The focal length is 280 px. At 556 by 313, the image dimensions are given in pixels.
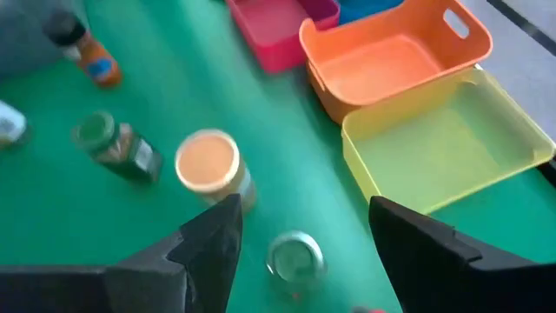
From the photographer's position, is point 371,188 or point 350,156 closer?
point 371,188

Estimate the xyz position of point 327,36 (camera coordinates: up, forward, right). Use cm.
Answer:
(16.6, 38.8, 6.4)

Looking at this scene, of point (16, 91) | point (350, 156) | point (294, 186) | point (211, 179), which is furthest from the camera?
point (16, 91)

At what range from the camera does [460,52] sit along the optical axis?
364 mm

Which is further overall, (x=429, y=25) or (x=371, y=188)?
(x=429, y=25)

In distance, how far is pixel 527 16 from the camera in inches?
60.88

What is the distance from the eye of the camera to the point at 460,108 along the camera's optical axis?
36.4 cm

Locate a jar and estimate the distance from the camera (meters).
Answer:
(295, 256), 0.217 meters

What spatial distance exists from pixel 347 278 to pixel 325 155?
0.487 feet

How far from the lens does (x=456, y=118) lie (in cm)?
36.7

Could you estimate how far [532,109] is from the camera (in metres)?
1.300

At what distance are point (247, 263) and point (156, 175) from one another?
6.44 inches

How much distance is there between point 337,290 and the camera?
0.302 metres

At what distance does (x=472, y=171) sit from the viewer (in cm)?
33.8

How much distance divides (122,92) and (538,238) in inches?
22.53

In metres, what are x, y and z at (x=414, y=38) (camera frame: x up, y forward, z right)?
(0.179, 0.423, 0.200)

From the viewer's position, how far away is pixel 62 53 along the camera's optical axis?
46.5 centimetres

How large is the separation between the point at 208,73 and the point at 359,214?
0.301m
